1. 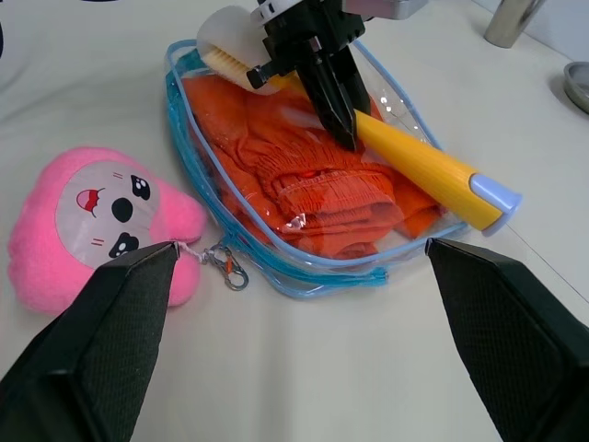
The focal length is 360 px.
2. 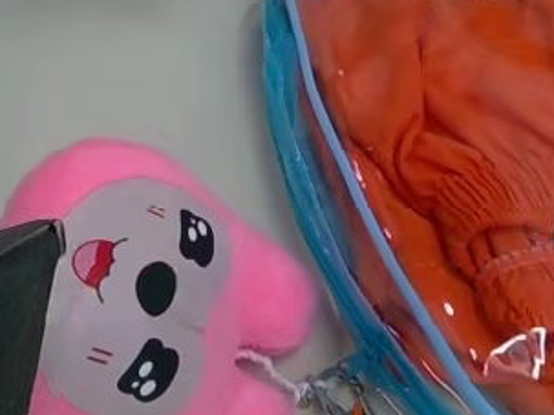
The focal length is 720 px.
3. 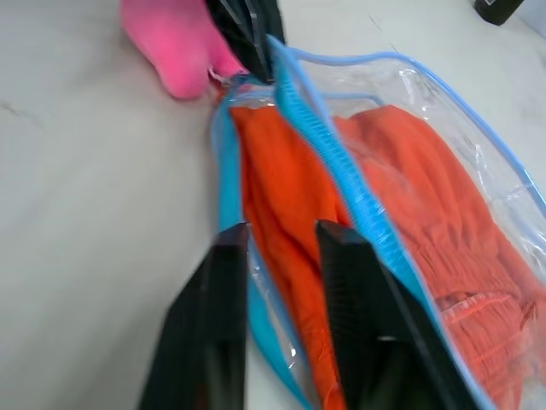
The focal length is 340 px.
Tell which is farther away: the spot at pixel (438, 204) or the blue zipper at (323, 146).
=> The spot at pixel (438, 204).
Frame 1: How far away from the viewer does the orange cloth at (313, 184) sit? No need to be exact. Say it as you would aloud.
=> Twenty-six centimetres.
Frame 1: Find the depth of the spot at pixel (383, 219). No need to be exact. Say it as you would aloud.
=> Twenty-seven centimetres.
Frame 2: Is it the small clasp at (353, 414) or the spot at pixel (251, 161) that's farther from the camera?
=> The spot at pixel (251, 161).
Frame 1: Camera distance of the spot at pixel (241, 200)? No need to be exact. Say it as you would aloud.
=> Twenty-three centimetres.
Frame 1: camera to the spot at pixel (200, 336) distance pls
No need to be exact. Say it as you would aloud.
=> Twenty-two centimetres.
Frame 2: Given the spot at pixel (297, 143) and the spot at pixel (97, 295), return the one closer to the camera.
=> The spot at pixel (97, 295).
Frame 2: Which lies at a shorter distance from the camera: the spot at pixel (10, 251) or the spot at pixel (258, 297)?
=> The spot at pixel (10, 251).
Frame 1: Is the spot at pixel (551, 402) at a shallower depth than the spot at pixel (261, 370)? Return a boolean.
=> True
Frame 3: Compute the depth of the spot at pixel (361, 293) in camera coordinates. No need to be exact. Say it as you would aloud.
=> Seven centimetres.
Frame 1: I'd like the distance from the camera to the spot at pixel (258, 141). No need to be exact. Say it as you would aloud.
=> Twenty-eight centimetres.
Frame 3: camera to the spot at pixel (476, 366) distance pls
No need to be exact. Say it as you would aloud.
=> Sixteen centimetres.
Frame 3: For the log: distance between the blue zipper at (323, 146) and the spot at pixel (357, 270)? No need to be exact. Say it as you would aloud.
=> Six centimetres.
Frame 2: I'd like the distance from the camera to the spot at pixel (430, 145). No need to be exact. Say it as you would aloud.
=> Twenty-five centimetres.
